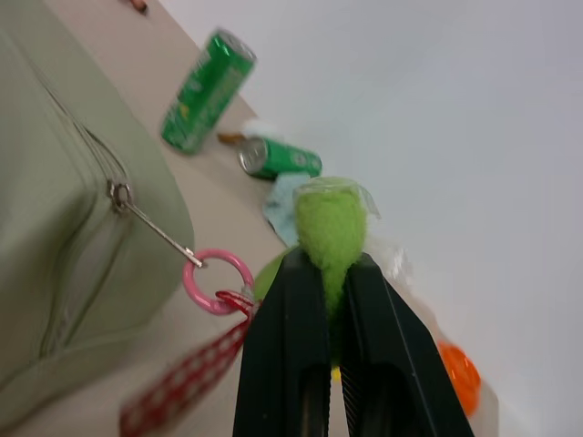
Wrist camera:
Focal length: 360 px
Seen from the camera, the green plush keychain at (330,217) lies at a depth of 8.0 centimetres.
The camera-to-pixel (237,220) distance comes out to 41.7 centimetres.
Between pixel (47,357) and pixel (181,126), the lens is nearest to pixel (47,357).
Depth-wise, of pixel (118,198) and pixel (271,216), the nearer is pixel (118,198).
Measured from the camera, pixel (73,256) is 11.9 centimetres away.
